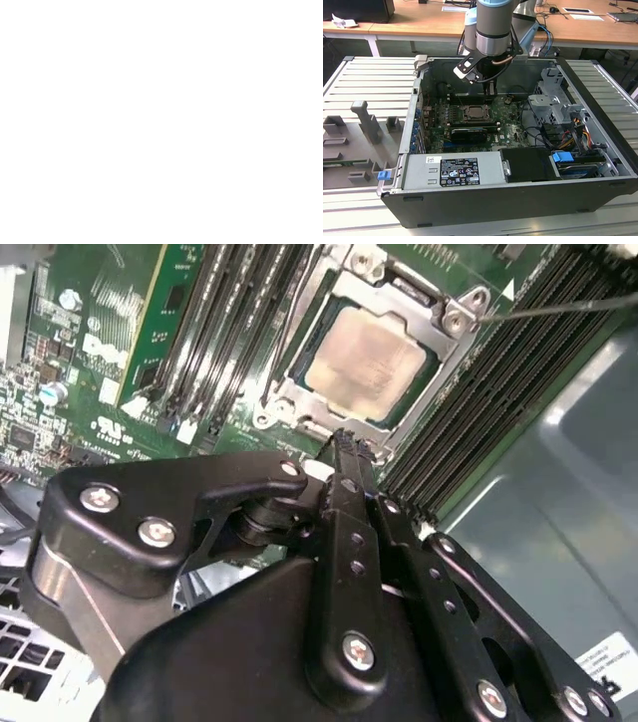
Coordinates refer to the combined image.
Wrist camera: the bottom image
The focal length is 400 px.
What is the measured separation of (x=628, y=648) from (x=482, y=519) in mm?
89

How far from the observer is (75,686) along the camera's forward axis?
20.7 cm

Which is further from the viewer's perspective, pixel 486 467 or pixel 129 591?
pixel 486 467

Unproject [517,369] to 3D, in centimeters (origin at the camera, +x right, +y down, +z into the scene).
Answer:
(9.2, -5.1, 18.1)

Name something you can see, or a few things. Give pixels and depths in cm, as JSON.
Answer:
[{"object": "cpu cover", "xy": [291, 393], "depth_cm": 17.9}]

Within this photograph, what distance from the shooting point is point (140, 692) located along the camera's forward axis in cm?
4.8

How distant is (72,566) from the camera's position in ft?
0.22

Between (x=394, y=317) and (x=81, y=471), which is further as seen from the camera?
(x=394, y=317)

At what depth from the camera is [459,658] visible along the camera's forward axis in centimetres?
7.0

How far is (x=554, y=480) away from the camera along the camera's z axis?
17.4 cm

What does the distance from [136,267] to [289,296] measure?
62 mm

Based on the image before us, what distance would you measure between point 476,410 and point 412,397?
3.3 cm

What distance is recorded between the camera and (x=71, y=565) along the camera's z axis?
6.6 centimetres

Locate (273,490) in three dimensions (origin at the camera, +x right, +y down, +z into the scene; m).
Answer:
(-0.012, 0.003, 0.107)

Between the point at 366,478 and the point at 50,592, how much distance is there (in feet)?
0.33

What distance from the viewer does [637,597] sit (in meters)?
0.13

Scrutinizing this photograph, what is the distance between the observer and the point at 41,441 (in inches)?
7.81

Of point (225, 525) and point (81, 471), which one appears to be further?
point (225, 525)
